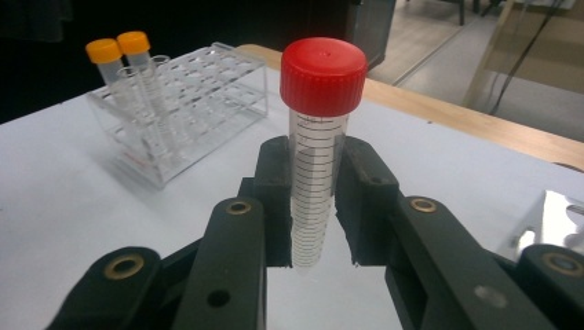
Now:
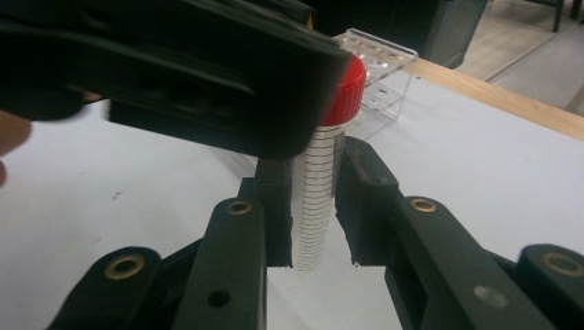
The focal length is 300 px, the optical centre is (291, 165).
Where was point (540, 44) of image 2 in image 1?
[450, 37]
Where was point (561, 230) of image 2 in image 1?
hidden
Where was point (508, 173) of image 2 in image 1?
hidden
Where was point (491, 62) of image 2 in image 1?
[411, 56]
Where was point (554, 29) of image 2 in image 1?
[460, 23]
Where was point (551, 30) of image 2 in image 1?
[458, 24]
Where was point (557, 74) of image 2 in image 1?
[465, 62]
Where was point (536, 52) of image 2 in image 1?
[448, 44]
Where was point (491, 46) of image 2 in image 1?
[409, 41]
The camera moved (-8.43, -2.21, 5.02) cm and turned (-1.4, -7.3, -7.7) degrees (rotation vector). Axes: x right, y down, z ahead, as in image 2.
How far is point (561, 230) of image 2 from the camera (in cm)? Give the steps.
Match in image 1: hidden, so can't triangulate
Depth ~ 21.8 cm
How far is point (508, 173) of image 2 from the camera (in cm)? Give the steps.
Match in image 1: hidden, so can't triangulate
Depth ~ 26.0 cm
